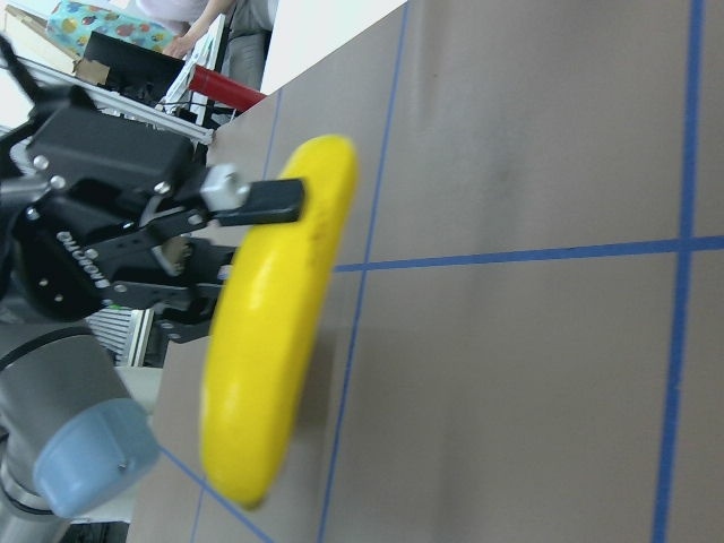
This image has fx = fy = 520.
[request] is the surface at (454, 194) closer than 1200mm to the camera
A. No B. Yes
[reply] B
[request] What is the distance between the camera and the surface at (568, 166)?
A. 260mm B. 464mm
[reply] B
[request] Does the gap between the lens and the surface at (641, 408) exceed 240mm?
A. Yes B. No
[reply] A
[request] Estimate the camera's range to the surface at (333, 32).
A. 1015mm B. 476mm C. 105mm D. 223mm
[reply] A
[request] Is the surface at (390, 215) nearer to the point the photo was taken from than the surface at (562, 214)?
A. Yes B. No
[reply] B
